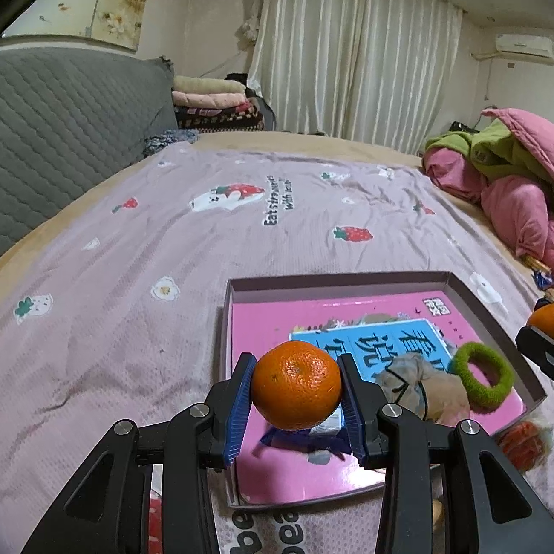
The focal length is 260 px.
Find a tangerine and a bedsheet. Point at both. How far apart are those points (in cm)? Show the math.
Tangerine: at (297, 379), depth ≈ 9.4 cm
Bedsheet: at (93, 326), depth ≈ 22.3 cm
Gap across the image ≈ 22.5 cm
Depth gap = 22.3 − 9.4 = 12.9 cm
Total distance = √(gap across the image² + depth gap²) = √(22.5² + 12.9²) = 25.9 cm
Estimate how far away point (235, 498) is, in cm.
11.7
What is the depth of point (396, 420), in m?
0.071
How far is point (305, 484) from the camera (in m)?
0.147
